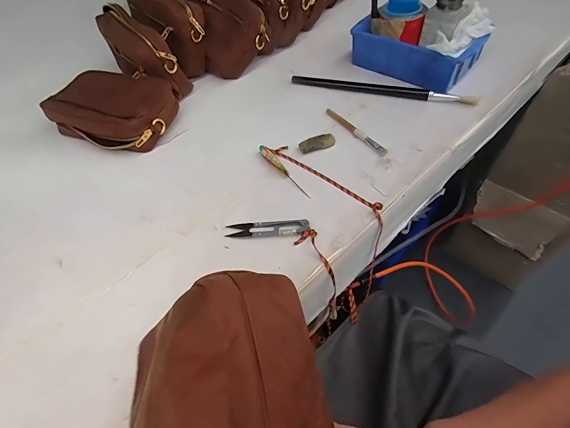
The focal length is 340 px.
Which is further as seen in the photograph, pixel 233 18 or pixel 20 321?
pixel 233 18

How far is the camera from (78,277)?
1.310ft

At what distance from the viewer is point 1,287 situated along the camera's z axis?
0.394 metres

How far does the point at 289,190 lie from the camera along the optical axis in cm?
45.3

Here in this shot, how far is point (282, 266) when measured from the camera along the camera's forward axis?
1.271 ft

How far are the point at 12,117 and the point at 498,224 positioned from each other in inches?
44.59

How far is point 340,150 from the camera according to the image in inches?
19.32

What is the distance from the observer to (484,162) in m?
0.874

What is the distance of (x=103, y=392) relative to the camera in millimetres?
320

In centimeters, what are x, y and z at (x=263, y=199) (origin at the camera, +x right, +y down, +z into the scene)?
(-2.8, -1.9, 44.7)

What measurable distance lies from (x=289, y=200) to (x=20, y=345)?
33.1 cm

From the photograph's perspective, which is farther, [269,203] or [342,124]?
[342,124]

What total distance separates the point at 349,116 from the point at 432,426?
428 millimetres

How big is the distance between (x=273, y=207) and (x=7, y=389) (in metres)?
0.325

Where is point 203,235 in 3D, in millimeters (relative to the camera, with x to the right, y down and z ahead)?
(-100, 26, 420)

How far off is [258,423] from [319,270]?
0.789ft

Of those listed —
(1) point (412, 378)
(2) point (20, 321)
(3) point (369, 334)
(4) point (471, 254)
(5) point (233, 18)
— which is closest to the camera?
(2) point (20, 321)

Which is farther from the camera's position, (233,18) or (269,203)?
(233,18)

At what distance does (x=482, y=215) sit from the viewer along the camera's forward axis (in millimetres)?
971

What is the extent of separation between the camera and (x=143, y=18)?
0.642 m

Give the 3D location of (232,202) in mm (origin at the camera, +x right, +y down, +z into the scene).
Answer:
(-69, -15, 447)

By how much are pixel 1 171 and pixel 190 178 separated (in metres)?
0.268

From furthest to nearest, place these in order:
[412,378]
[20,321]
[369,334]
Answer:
[369,334] → [412,378] → [20,321]
